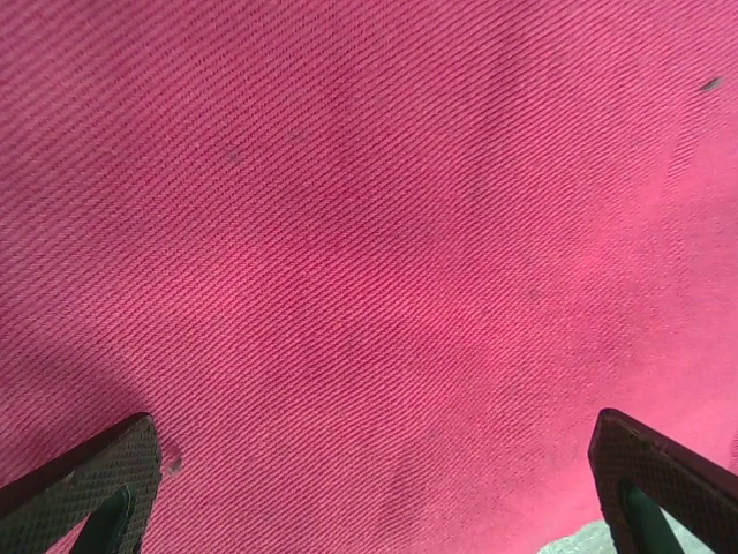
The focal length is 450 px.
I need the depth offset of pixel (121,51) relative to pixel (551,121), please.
My estimate is -3 cm.
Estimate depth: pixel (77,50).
7 cm from the camera.
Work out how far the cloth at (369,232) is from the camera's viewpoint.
10 cm, roughly.
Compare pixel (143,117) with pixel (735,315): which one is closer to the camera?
Pretty sure it's pixel (143,117).
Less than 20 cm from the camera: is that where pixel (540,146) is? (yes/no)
Yes
